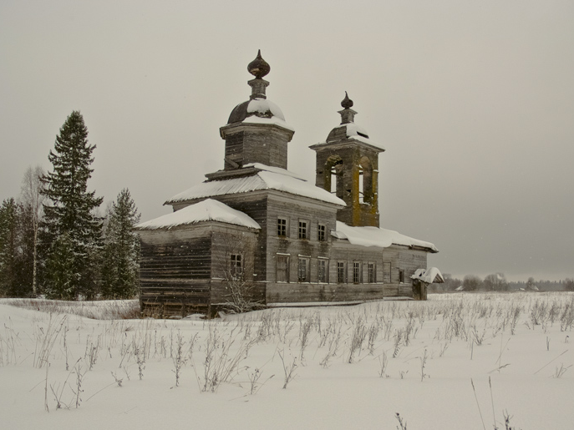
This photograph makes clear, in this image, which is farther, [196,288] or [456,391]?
[196,288]

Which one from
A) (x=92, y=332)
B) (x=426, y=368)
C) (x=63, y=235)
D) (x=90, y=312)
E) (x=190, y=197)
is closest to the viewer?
(x=426, y=368)

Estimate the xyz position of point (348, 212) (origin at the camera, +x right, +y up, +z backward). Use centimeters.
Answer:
(396, 16, -3107)

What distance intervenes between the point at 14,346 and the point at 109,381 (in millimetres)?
3283

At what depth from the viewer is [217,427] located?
3.31m

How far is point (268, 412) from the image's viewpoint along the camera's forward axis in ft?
12.0

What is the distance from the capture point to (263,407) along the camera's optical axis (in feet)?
12.5

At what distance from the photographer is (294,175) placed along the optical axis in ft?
83.9

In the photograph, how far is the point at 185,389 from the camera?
4453 mm

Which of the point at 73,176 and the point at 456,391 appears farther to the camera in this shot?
the point at 73,176

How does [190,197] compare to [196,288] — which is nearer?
[196,288]

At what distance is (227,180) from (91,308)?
8.35 meters

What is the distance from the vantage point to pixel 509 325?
10.4 meters

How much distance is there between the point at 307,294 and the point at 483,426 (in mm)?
20255

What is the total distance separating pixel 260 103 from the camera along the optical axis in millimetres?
25675

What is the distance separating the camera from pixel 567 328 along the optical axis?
9374mm

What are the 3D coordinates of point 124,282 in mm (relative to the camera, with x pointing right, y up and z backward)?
(-11946, -4969, -36290)

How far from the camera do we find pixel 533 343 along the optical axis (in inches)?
284

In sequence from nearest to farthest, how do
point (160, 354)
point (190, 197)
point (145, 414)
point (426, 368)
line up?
point (145, 414)
point (426, 368)
point (160, 354)
point (190, 197)

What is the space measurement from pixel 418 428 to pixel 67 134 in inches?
1407

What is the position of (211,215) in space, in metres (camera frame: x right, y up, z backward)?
(-2.94, -0.03, -19.23)

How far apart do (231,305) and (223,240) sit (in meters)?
2.68

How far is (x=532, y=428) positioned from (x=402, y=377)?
66.5 inches
